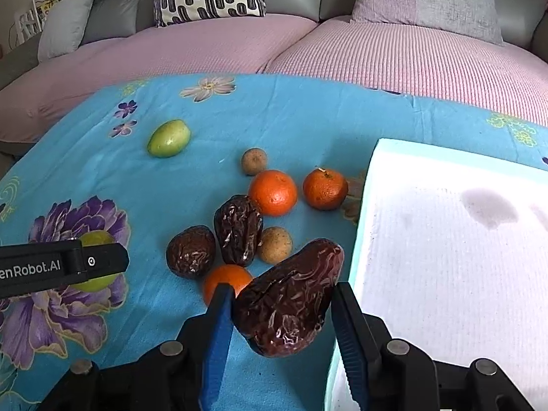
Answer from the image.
How far does the wrinkled dark date lie from the point of view of this shot? (Unit: centimetres)
11.1 cm

How far does the white tray lie from the point of view of this shot? (Unit: centimetres)
19.0 cm

the wrinkled dark date how wide
(Unit: centimetres)
3.2 cm

